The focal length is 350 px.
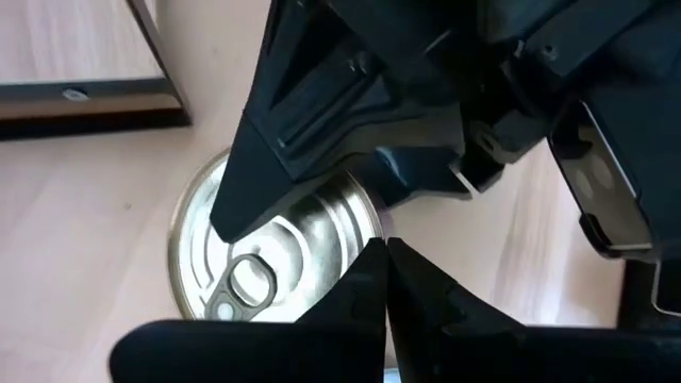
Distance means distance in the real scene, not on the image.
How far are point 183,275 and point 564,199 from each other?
0.231 m

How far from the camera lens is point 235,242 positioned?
4.56 inches

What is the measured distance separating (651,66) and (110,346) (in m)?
0.206

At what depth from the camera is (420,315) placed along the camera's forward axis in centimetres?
6.6

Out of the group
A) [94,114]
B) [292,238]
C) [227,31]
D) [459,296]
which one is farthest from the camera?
[227,31]

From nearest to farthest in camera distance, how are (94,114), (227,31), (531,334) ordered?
(531,334)
(94,114)
(227,31)

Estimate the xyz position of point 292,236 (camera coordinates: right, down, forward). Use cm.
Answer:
(-1.7, 1.4, 11.6)

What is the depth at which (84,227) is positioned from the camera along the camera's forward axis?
15.7 centimetres

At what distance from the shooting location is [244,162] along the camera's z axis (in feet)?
0.336

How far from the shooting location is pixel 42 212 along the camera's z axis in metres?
0.154

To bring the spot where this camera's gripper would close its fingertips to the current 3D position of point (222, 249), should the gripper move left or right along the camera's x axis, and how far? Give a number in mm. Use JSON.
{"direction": "left", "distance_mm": 53}

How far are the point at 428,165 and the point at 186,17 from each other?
154 millimetres

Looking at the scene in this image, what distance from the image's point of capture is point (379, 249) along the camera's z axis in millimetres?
94

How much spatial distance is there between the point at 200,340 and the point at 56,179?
6.76 inches

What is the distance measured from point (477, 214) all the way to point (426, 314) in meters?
0.160

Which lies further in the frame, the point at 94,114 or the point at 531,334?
the point at 94,114

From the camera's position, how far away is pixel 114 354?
36 millimetres

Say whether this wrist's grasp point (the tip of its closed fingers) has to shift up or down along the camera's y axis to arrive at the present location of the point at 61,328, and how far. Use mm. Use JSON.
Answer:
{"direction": "down", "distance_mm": 38}

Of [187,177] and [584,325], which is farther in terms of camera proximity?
[584,325]

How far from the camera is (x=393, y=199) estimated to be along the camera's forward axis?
15.7 cm

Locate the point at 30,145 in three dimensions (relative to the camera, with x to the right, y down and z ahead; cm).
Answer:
(-14.5, -2.3, 15.8)

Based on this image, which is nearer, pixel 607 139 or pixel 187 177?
pixel 607 139

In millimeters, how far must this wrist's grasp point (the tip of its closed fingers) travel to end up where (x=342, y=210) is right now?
18

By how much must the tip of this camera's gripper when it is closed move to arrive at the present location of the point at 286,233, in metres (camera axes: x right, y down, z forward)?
(-0.029, -0.006, 0.007)

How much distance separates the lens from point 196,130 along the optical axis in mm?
178

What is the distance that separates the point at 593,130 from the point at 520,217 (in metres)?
0.150

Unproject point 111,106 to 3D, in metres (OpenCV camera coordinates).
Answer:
(-0.104, -0.040, 0.153)
